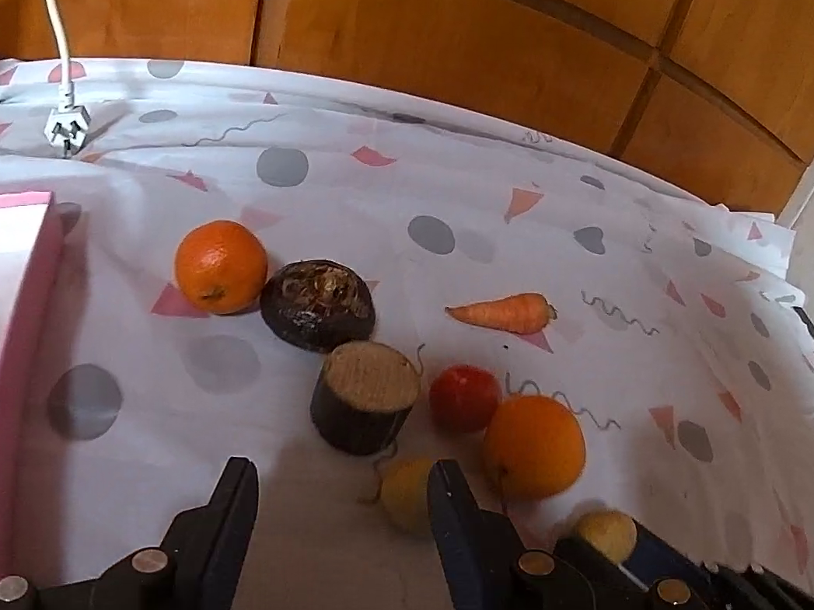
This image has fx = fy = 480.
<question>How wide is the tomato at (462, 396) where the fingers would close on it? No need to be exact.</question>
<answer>Around 0.03 meters</answer>
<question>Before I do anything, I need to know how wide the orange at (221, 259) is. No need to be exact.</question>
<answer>Around 0.04 meters</answer>
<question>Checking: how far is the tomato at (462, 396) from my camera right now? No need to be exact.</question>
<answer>Around 0.18 meters</answer>
